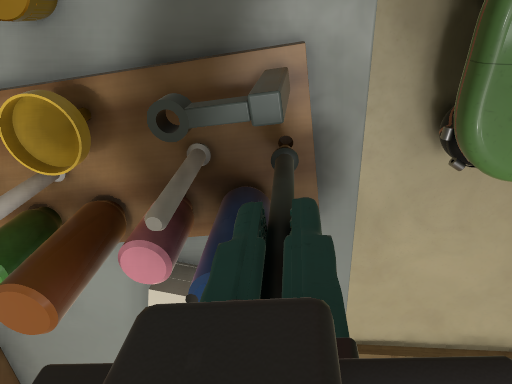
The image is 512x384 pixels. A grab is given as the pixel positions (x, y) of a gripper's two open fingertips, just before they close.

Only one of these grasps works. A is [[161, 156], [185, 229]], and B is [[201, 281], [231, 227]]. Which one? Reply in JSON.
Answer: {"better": "A", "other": "misses"}

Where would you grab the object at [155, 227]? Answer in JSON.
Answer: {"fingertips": [[139, 183], [206, 206]]}

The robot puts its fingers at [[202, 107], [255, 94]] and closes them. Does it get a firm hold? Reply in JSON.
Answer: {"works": false, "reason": "too_narrow"}

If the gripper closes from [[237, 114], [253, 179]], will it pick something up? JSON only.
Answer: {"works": false, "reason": "finger_hits_object"}

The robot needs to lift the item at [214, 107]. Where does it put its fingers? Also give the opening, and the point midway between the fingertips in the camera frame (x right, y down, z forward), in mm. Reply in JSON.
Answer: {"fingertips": [[220, 70], [229, 130]], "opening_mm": 34, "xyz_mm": [-17, -51, 198]}

